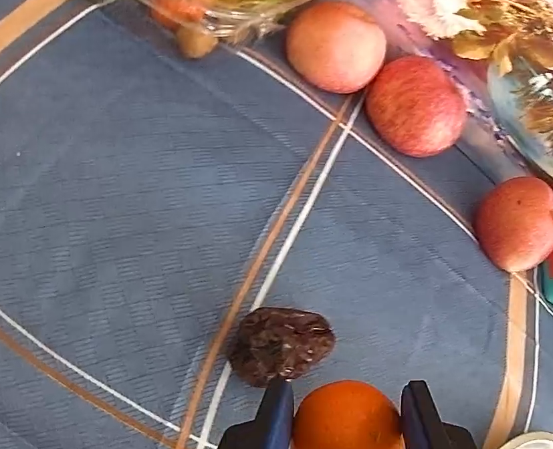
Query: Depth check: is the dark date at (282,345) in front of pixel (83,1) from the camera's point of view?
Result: Yes
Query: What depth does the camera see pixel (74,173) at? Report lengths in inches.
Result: 7.6 in
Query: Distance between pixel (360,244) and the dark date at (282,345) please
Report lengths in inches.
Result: 3.9 in
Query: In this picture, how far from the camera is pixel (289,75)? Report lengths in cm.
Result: 28.5 cm
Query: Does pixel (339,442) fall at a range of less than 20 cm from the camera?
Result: Yes
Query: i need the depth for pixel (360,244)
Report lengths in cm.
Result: 25.0 cm
